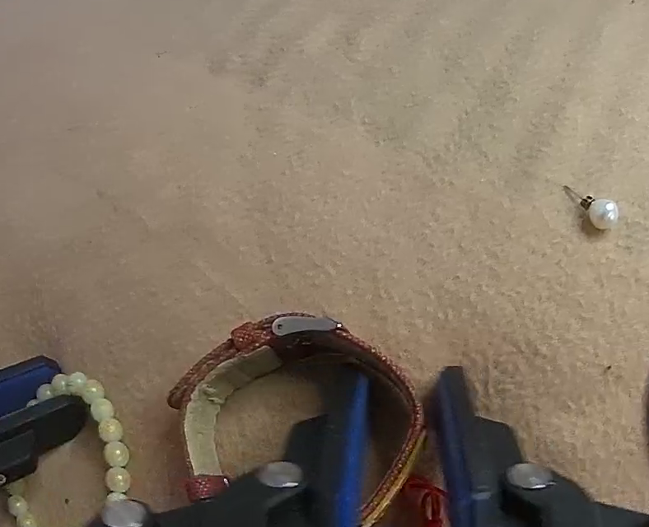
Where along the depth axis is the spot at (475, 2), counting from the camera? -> 7.1 in.
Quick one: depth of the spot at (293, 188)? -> 6.2 in.
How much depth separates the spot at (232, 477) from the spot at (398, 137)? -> 1.3 in.
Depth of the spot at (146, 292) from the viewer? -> 6.1 in.
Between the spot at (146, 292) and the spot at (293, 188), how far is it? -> 2.3 in.
